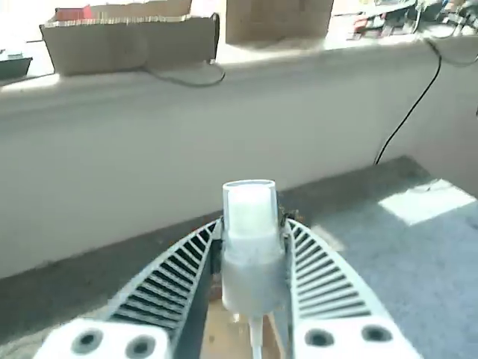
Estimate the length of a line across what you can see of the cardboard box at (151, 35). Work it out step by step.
Real size ≈ 18.8 cm
Edge pixels: (46, 43), (217, 30)
Size in the image = √((217 - 46)² + (43 - 30)²) = 171 px
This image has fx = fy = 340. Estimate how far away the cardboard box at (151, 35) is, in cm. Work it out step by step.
Distance from the camera = focal length × real size / size in the image = 340 × 18.8 / 171 = 37.4 cm
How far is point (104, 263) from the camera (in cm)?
50.9
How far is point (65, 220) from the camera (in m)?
0.48
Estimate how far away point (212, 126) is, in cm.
52.3
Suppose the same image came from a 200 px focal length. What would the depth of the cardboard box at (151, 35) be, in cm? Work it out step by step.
Distance from the camera = focal length × real size / size in the image = 200 × 18.8 / 171 = 22.0 cm
